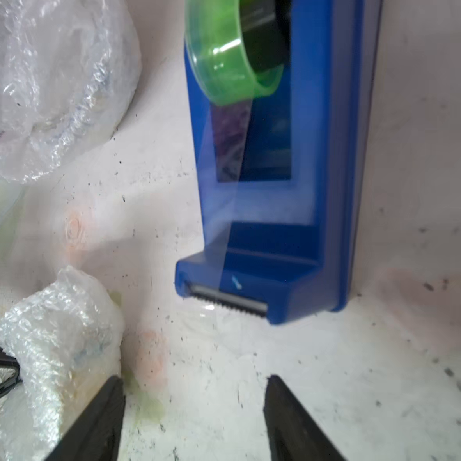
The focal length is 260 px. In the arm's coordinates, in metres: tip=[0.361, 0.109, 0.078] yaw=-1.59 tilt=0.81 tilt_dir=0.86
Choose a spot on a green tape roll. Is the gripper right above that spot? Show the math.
Green tape roll: at (224, 57)
Going straight down, the gripper lands at: (270, 334)
Error right in the picture ~ 0.015 m, ignoring height (the point only appears left of the landing spot because of the viewpoint)
Error up in the picture ~ 0.102 m
Picture right, in the arm's axes = (cos(yaw), sin(yaw)) = (cos(-1.59), sin(-1.59)) = (-0.019, -1.000)
Picture up, in the arm's axes = (-sin(yaw), cos(yaw)) = (1.000, -0.019)
Move = error right * picture right + error up * picture up = 0.015 * (-0.019, -1.000) + 0.102 * (1.000, -0.019) = (0.102, -0.017) m
Target = tip + move = (0.361, 0.109) + (0.102, -0.017) = (0.463, 0.092) m
Distance to move = sqrt(0.102**2 + (-0.017)**2) = 0.103 m
Lined up (within 0.02 m)? 0.103 >= 0.02, so no
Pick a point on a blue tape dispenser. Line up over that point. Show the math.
Blue tape dispenser: at (283, 204)
Going straight down, the gripper lands at: (270, 334)
Error right in the picture ~ 0.026 m
Error up in the picture ~ 0.061 m
Picture right, in the arm's axes = (cos(yaw), sin(yaw)) = (cos(-1.59), sin(-1.59)) = (-0.019, -1.000)
Picture up, in the arm's axes = (-sin(yaw), cos(yaw)) = (1.000, -0.019)
Move = error right * picture right + error up * picture up = 0.026 * (-0.019, -1.000) + 0.061 * (1.000, -0.019) = (0.061, -0.027) m
Target = tip + move = (0.361, 0.109) + (0.061, -0.027) = (0.422, 0.082) m
Distance to move = sqrt(0.061**2 + (-0.027)**2) = 0.067 m
Already lined up (within 0.02 m)? 0.067 >= 0.02, so no
